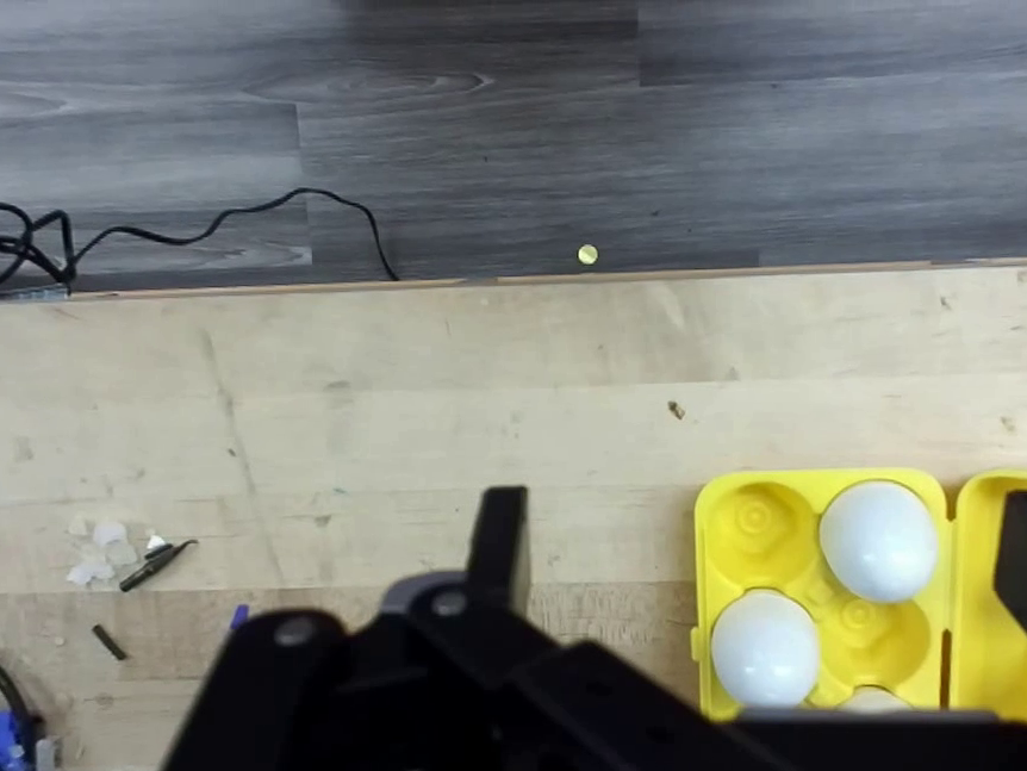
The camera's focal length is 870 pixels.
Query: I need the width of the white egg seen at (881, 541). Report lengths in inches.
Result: 2 inches
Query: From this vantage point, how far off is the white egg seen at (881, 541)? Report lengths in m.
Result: 0.34 meters
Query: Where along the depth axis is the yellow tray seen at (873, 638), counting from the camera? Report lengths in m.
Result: 0.38 meters
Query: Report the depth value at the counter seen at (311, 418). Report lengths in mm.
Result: 393 millimeters
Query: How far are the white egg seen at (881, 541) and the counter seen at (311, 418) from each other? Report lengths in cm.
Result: 25 centimeters
